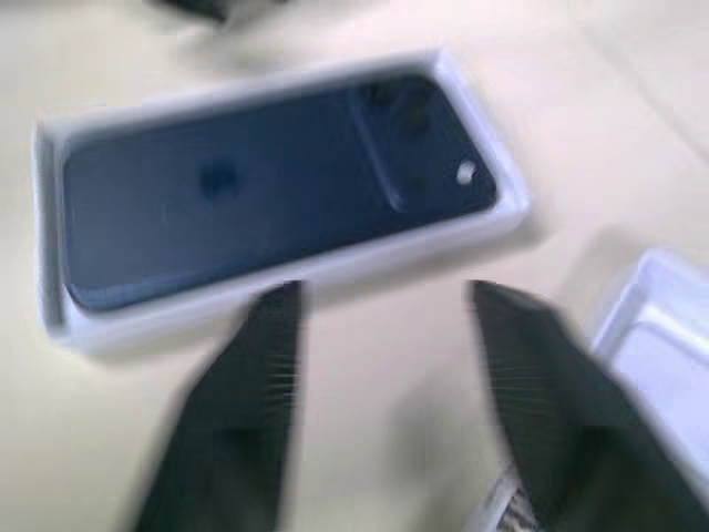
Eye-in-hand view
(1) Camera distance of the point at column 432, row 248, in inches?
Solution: 6.7 inches
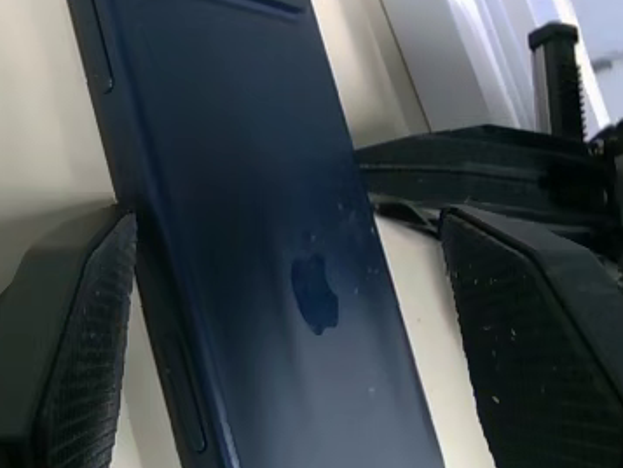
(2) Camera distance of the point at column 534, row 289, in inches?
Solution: 3.1 inches
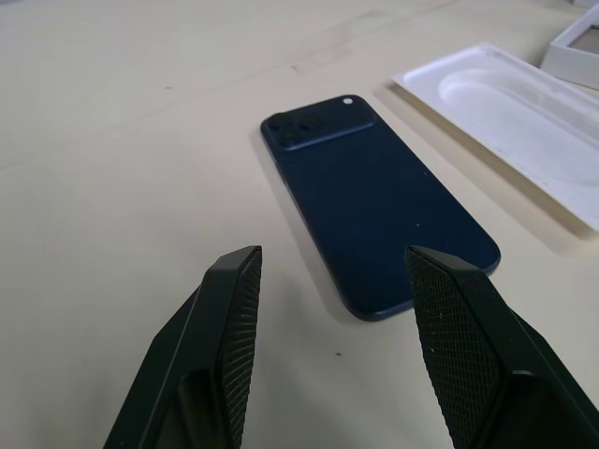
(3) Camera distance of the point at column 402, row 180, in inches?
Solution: 7.8 inches
